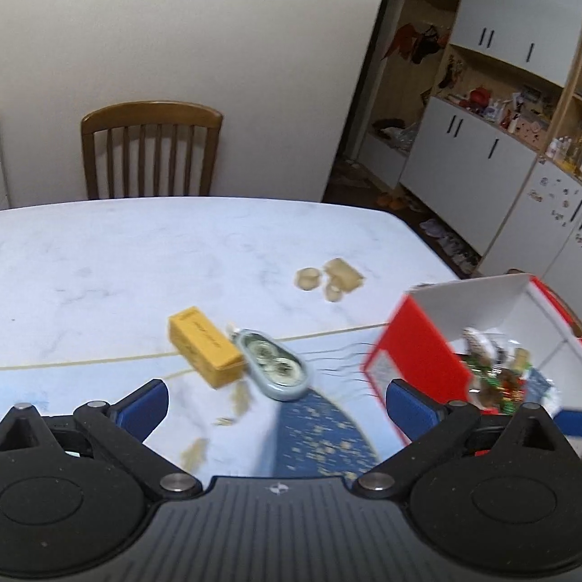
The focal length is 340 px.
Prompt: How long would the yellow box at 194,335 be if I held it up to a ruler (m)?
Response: 0.082 metres

